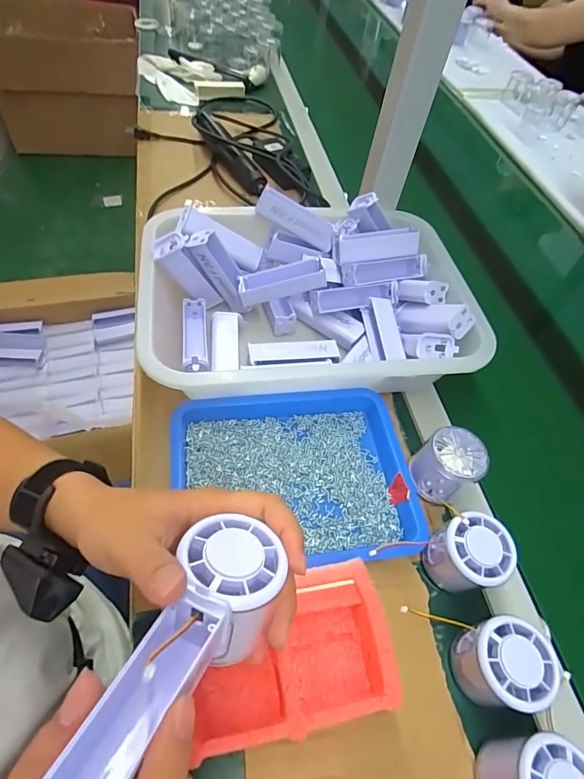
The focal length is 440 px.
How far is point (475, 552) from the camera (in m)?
0.35
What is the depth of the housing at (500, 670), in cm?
32.9
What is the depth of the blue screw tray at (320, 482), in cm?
42.0
